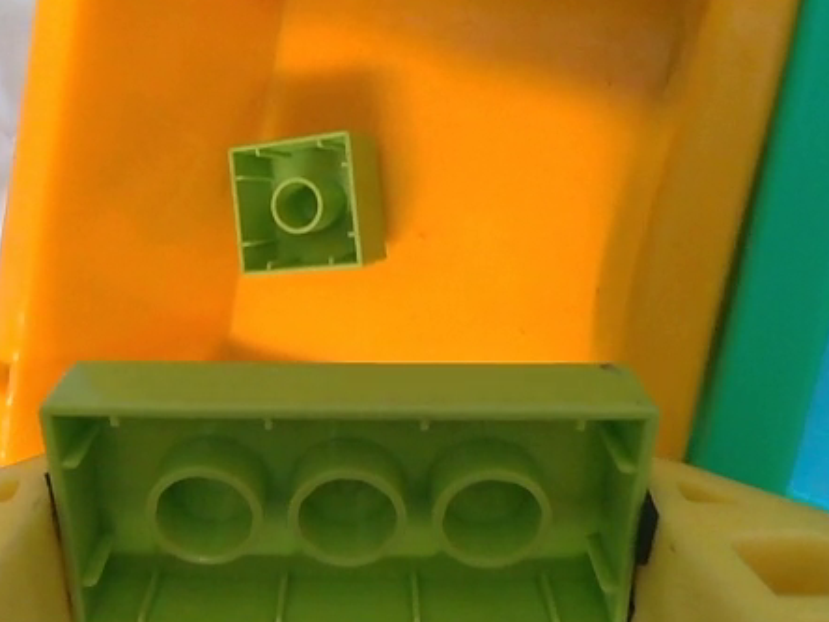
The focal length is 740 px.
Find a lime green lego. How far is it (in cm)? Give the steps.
Position in the image: (368, 501)
Edges: (56, 500), (640, 503)
Size in pixels = sqrt((640 - 56)^2 + (503 - 500)^2) = 584 px
Actual size ≈ 6.2 cm
Distance = focal length * actual size / size in pixels = 740 * 6.2 / 584 = 7.9 cm
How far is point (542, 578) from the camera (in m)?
0.09
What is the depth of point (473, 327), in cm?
18.4
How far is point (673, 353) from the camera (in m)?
0.10
